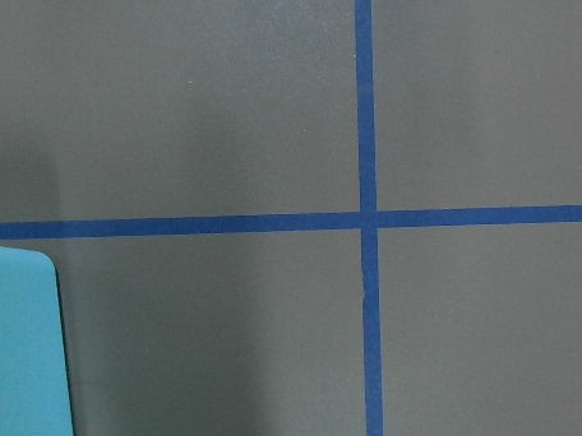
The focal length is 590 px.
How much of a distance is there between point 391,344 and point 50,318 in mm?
191

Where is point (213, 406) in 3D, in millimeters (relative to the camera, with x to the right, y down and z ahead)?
(-45, 110, 350)

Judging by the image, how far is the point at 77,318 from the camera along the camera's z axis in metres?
0.35

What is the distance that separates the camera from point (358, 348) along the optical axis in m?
0.34

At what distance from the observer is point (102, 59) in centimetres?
35.4

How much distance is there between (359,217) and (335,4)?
12.7 cm

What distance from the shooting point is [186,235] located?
0.35 metres

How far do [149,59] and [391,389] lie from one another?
24.1cm

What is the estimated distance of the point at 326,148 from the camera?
346 mm

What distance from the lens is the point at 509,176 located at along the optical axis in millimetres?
338

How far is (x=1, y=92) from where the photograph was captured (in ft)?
1.17

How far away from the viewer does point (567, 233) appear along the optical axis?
0.34 meters

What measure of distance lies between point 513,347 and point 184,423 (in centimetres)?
19.8

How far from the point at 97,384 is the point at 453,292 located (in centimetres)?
21.5

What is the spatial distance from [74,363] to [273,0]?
0.800 feet

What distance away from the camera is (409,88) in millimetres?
342

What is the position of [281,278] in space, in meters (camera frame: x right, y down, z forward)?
(-0.005, 0.036, 0.347)

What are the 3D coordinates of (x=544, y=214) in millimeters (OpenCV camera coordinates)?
(149, -2, 337)
